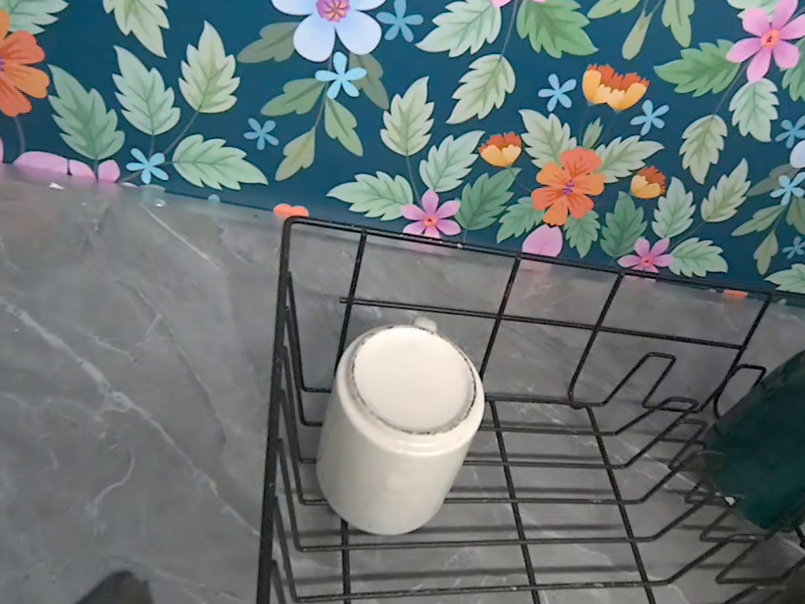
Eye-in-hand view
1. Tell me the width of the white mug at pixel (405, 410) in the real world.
77 millimeters.
